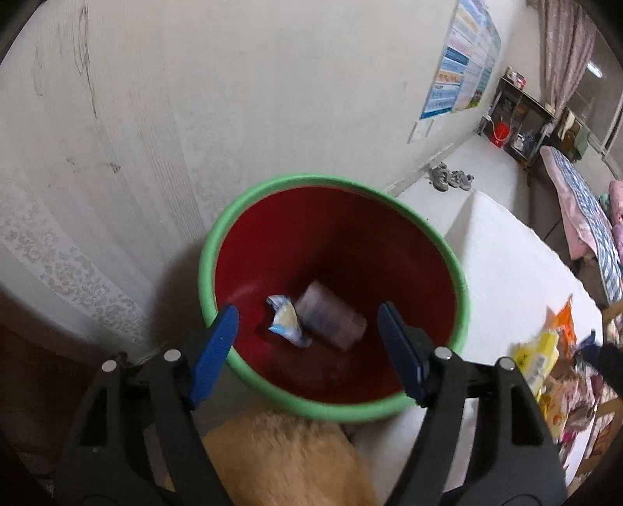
Of the spot at pixel (479, 197) and the spot at pixel (327, 195), which is a longer way from the camera?
The spot at pixel (479, 197) is the more distant one.
Of the spot at pixel (327, 138) and the spot at pixel (374, 176), which is a longer way from the camera?
The spot at pixel (374, 176) is the more distant one.
Of the spot at pixel (454, 105) and the spot at pixel (335, 281), which is a longer way from the camera?
The spot at pixel (454, 105) is the more distant one.
For this image, determine the depth of the spot at pixel (354, 446). Answer in mm.
136 mm, roughly.
how far the spot at pixel (374, 176) from the spot at pixel (479, 197)
Answer in mm.
Just about 399 mm.
What is the true 3D distance from the spot at pixel (335, 281) to the spot at pixel (327, 195)? Answer in mm.
Around 139 mm.
